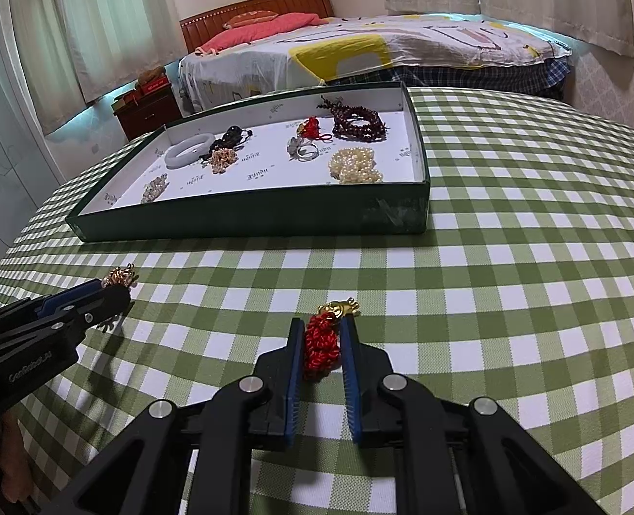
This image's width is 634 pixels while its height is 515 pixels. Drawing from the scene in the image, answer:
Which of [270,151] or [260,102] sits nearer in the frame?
[270,151]

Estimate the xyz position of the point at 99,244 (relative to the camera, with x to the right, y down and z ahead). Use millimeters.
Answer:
(-216, -12, 236)

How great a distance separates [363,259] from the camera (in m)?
0.158

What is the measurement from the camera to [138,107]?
1.624 metres

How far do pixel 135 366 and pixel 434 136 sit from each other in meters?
0.294

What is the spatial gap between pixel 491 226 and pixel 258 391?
0.156 m

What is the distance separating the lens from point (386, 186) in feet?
0.464

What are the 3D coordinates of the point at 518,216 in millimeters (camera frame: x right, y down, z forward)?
(128, -26, 156)

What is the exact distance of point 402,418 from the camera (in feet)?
0.204

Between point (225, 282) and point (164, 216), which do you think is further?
point (164, 216)

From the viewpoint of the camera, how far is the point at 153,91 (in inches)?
63.75

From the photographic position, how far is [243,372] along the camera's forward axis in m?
0.125

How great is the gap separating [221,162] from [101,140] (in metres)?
2.494

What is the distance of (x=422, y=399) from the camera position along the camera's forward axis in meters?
0.066

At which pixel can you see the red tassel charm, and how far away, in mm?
[321, 351], 117 mm

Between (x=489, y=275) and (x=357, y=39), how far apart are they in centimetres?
56.8

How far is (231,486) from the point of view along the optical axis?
41mm

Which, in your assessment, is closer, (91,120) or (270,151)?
(270,151)
